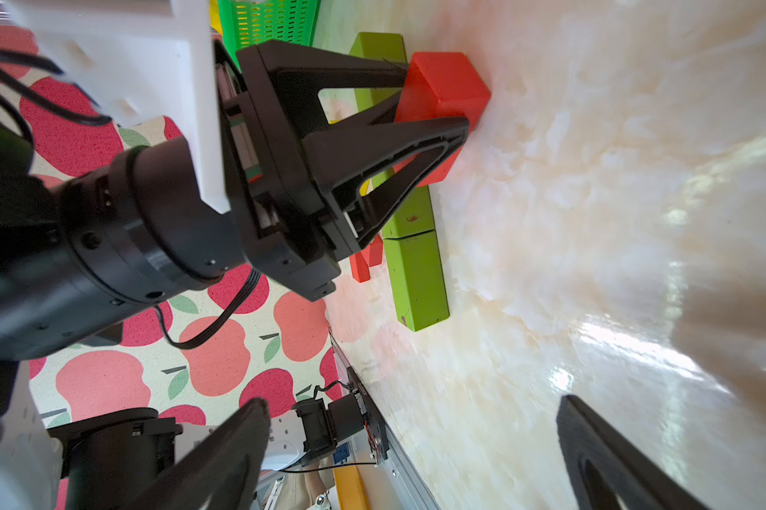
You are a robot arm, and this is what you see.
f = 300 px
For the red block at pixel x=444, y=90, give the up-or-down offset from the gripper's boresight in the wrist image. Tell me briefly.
Jog 0.085 m up.
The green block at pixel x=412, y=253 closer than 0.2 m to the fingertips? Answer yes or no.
yes
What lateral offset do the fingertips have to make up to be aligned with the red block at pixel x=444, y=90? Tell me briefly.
Roughly 0.015 m to the right.
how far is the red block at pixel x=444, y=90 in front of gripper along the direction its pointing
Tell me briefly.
It's 0.083 m.
